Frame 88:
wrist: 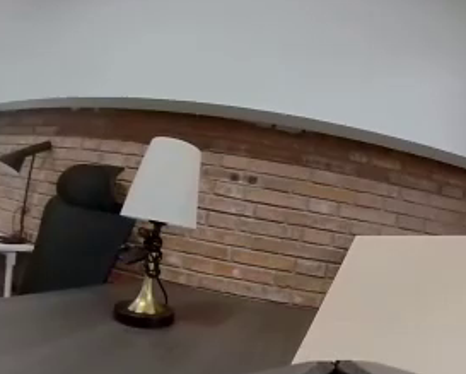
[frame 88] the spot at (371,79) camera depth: 90.2 centimeters.
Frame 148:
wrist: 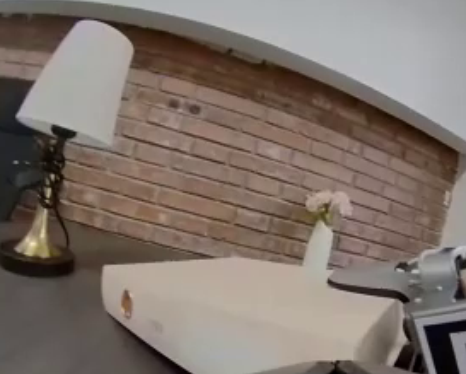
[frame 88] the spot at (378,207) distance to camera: 88.7 centimeters.
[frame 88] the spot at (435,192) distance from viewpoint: 83.8 centimeters.
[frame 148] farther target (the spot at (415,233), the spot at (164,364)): The spot at (415,233).
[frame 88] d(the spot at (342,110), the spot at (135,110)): 93.1 centimeters.
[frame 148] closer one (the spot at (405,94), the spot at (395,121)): The spot at (405,94).
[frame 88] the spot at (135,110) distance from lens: 127.7 centimeters.
